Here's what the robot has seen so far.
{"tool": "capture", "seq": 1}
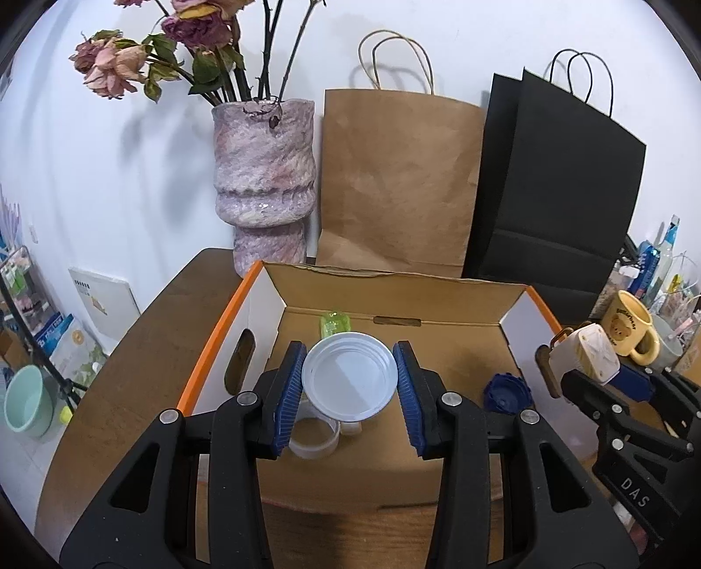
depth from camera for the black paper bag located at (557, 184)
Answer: About 23.2 cm.
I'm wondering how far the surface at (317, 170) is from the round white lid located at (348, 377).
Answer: About 30.2 cm.
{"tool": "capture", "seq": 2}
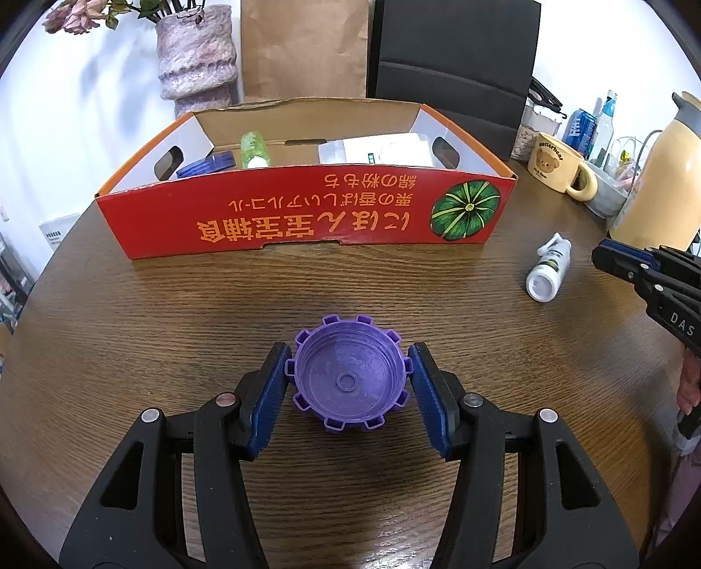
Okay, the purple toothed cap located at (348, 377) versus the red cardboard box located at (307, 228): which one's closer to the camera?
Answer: The purple toothed cap.
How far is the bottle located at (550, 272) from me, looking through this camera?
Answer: About 16.0 cm.
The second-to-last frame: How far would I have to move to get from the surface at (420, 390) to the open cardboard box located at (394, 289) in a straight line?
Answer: About 21.4 cm.
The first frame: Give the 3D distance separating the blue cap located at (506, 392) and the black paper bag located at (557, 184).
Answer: About 23.9 cm.
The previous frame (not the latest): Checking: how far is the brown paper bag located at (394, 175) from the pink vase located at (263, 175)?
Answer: About 15.0 cm.
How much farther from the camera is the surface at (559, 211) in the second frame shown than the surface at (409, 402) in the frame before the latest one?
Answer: 20.5 cm.
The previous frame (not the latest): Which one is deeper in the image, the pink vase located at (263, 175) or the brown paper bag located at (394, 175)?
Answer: The brown paper bag.
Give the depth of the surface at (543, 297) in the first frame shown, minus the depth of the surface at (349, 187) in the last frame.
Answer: 14.7 cm.
